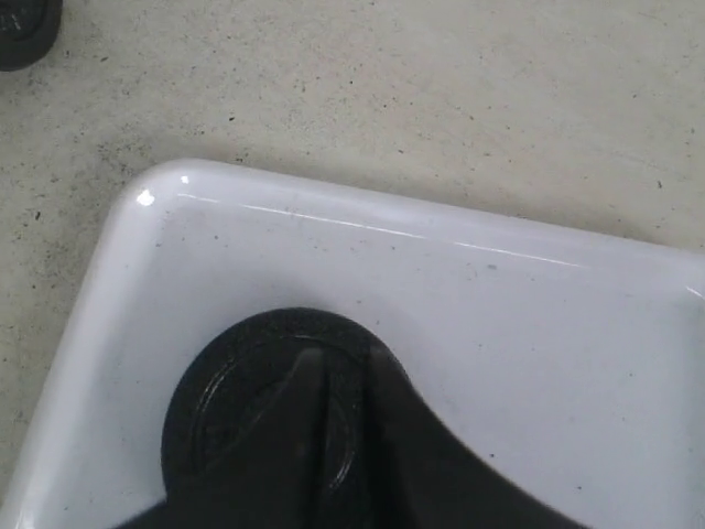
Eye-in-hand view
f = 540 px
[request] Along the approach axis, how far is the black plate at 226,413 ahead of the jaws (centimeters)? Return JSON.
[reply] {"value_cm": 5.8}
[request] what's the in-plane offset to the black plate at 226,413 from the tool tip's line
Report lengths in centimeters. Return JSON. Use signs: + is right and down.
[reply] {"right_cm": -4.3, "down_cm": 5.3}
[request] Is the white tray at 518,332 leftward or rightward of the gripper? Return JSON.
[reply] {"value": "right"}
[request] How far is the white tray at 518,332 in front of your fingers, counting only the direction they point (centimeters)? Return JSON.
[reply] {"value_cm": 8.7}
